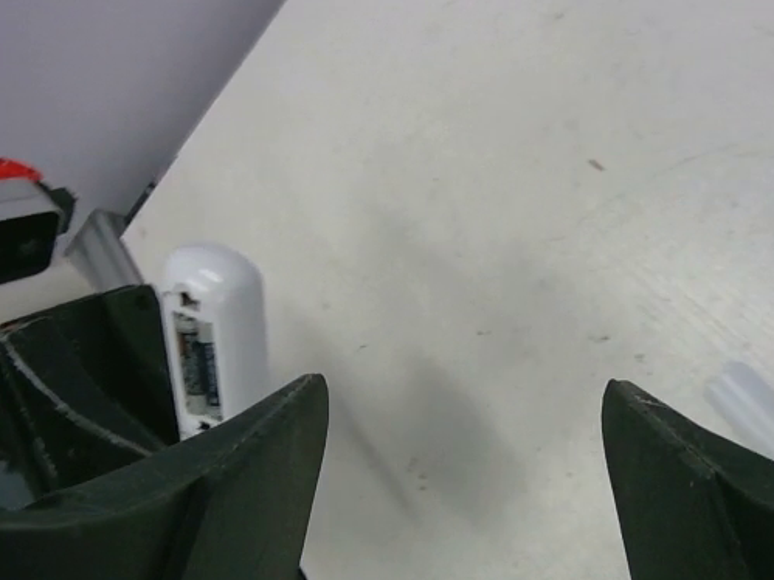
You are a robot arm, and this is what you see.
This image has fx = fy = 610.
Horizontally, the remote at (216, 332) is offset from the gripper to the left.
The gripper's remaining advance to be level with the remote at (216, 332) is 0.06 meters.
